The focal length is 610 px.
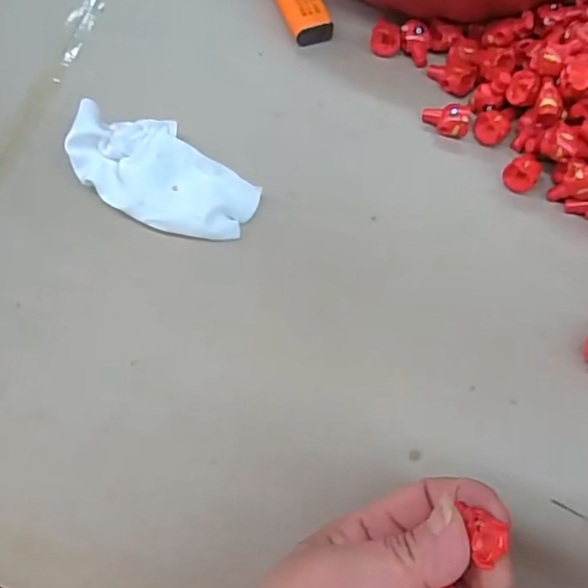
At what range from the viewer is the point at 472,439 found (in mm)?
283

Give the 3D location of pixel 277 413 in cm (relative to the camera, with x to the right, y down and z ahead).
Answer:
(-0.8, 5.7, 29.0)

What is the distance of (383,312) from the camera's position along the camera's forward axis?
0.306 metres

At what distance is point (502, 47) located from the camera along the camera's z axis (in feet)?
1.151

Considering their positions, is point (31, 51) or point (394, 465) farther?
point (31, 51)

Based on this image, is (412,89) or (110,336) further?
(412,89)

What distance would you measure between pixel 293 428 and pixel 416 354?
0.230 feet

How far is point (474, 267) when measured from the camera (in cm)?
31.4

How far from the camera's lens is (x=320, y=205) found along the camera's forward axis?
0.328 metres

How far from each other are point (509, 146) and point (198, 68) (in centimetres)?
18.1

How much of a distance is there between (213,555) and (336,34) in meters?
0.295

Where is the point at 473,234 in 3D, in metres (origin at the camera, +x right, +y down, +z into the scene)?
(0.093, -0.030, 0.321)

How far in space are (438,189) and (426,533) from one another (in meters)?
0.190

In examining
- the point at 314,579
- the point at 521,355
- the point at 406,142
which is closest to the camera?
the point at 314,579

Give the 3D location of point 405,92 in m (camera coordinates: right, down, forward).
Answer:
(0.063, -0.114, 0.357)

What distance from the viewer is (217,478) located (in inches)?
10.98

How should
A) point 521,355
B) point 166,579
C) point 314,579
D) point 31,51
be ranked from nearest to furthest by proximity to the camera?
point 314,579, point 166,579, point 521,355, point 31,51

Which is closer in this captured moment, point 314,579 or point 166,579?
point 314,579

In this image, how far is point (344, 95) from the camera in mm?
356

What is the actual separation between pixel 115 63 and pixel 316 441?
0.798 feet

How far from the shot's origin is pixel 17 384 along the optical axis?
29.6 cm

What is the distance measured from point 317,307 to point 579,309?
13.0cm

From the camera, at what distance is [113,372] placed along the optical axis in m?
0.295
